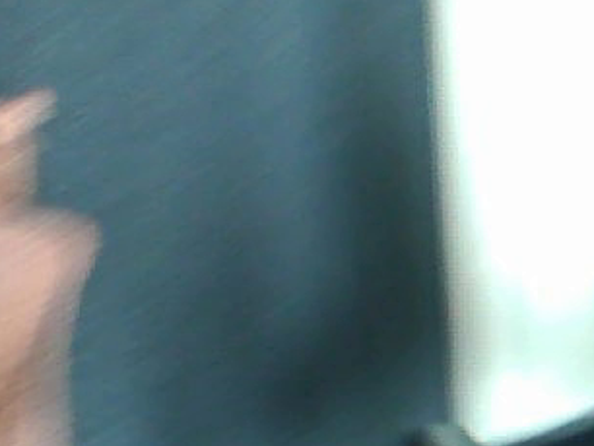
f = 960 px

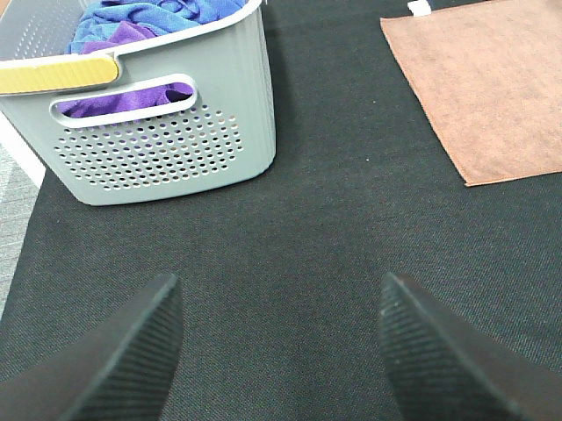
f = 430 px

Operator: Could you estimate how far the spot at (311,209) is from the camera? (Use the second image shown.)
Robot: 442 mm
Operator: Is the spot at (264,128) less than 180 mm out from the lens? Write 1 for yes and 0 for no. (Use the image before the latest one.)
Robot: 0
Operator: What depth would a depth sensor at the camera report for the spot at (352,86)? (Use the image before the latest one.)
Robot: 339 mm
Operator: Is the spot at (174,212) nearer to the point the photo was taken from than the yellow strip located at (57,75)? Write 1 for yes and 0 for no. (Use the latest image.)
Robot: 0
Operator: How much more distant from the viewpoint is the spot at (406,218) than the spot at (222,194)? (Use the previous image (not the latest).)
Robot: 95 mm
